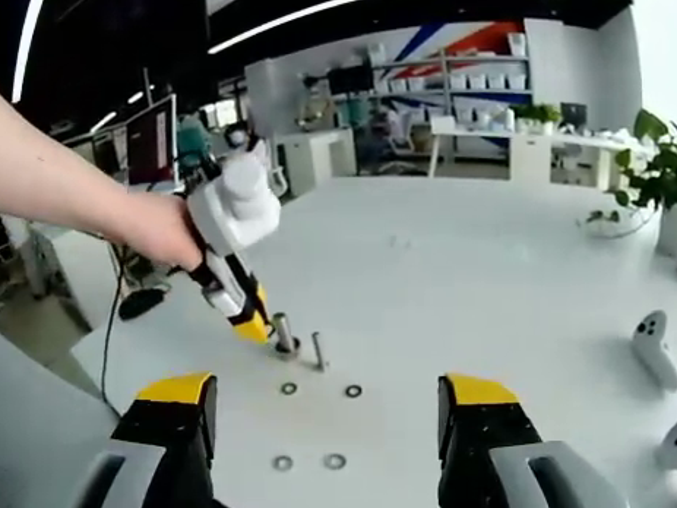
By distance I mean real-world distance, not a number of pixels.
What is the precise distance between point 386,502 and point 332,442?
8.9cm

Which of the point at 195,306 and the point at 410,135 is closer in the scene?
the point at 195,306

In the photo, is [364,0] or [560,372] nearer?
[560,372]

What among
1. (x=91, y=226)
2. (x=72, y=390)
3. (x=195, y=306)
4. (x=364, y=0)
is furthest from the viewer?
(x=364, y=0)

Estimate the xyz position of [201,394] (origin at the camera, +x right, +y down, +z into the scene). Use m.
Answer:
(-0.043, 0.046, 0.086)

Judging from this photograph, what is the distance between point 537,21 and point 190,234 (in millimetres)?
5926

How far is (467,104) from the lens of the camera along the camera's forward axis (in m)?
4.502

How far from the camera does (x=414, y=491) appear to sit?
0.701 ft

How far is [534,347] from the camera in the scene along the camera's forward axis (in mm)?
340

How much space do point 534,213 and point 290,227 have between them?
0.689 metres

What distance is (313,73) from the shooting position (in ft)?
17.404

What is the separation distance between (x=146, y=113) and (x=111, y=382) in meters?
0.750

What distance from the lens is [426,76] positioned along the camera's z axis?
183.40 inches

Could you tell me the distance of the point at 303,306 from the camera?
507mm

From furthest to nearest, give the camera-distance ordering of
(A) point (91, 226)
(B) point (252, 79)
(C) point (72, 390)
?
(B) point (252, 79) → (C) point (72, 390) → (A) point (91, 226)

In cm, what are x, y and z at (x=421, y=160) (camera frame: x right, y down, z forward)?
(129.2, -141.7, 448.3)

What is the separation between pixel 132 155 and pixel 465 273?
39.54 inches

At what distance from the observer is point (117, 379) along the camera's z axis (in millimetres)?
358

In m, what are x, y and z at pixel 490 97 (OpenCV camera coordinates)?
(2.594, -2.563, 4.254)

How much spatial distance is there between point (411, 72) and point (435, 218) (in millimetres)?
5164

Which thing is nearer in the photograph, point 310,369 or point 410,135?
point 310,369

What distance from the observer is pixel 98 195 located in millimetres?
195

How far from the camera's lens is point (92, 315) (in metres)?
1.462
